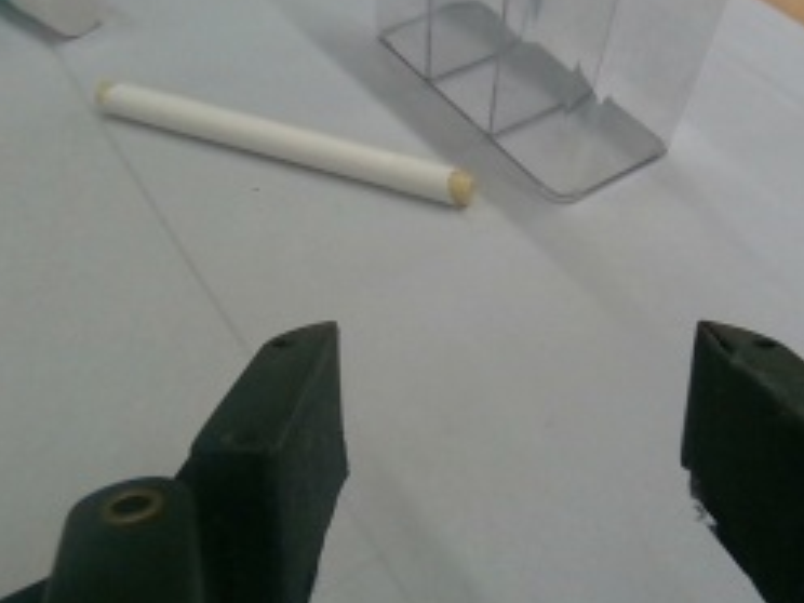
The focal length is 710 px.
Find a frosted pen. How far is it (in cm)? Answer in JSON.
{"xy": [403, 173], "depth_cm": 24.8}
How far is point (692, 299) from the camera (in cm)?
23.3
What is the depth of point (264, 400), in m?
0.080
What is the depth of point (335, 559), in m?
0.178
